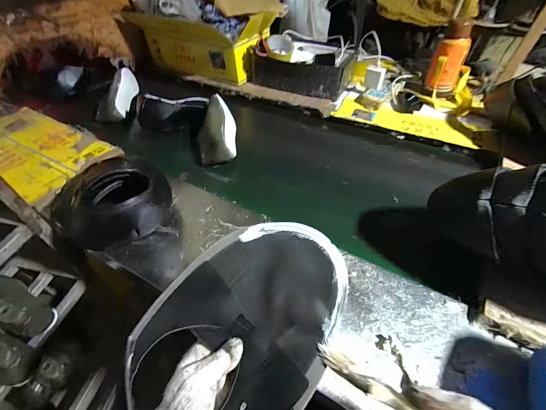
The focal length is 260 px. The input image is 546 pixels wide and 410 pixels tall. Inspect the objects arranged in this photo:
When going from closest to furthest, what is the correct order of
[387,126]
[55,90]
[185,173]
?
[185,173]
[387,126]
[55,90]

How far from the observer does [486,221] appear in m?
0.368

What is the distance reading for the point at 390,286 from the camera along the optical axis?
0.429 m

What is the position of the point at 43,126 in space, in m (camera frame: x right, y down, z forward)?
(-0.650, -0.223, 0.736)

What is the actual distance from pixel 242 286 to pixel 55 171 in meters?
0.576

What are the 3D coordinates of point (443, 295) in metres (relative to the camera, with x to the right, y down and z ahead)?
(0.275, 0.145, 0.419)

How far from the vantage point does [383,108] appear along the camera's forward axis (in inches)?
31.25

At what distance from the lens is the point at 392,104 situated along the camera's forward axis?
2.638 feet

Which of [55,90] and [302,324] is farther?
[55,90]

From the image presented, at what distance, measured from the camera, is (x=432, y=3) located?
5.362 feet

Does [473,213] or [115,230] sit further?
[115,230]

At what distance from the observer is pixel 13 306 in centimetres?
49.0

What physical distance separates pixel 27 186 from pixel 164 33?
0.703m

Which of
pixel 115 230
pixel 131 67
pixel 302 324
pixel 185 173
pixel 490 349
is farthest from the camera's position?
pixel 131 67

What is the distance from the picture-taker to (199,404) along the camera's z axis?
263mm

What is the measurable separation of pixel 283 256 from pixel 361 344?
0.183m

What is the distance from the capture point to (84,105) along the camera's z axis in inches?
35.82

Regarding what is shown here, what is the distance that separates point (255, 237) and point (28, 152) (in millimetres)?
708

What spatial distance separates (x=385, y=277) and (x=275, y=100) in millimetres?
669

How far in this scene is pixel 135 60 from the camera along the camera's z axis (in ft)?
3.406

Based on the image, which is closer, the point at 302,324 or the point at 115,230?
the point at 302,324

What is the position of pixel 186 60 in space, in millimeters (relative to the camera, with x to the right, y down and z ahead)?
(-328, -545, 982)

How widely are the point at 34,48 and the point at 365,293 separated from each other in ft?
3.708
